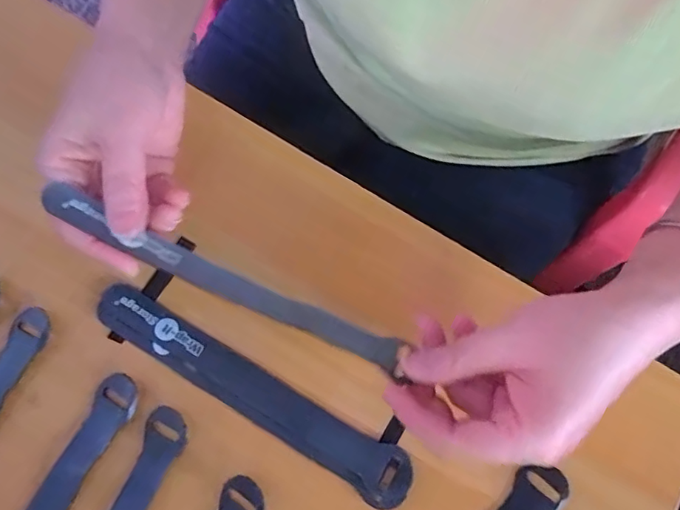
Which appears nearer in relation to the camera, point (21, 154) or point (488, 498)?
point (488, 498)

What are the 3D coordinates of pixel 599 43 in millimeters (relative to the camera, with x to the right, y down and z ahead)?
(99, -81, 203)

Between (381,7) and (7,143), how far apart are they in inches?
16.93

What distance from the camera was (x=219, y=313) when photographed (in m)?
0.32

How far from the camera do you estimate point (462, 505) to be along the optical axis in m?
0.29

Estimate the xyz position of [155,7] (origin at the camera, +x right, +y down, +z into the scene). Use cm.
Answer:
(-9.7, -13.0, 27.7)

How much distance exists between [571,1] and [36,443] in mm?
336

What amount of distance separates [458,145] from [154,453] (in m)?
0.29

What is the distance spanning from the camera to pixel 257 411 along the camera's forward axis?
0.29 metres

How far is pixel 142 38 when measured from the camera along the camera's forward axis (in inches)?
10.62

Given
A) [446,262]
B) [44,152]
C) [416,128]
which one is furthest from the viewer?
[416,128]

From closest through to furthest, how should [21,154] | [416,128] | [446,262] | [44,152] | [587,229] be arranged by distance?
[44,152], [446,262], [416,128], [587,229], [21,154]

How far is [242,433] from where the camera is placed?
29.1 cm

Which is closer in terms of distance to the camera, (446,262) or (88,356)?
(88,356)

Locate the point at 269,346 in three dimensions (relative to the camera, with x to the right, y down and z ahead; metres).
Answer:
(-0.043, 0.056, 0.322)

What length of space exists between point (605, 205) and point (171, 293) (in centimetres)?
34.6

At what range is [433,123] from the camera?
375mm

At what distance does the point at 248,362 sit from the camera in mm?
303

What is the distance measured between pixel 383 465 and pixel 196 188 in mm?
193

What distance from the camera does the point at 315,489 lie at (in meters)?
0.29

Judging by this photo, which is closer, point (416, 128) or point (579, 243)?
point (416, 128)

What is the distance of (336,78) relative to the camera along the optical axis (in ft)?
1.36
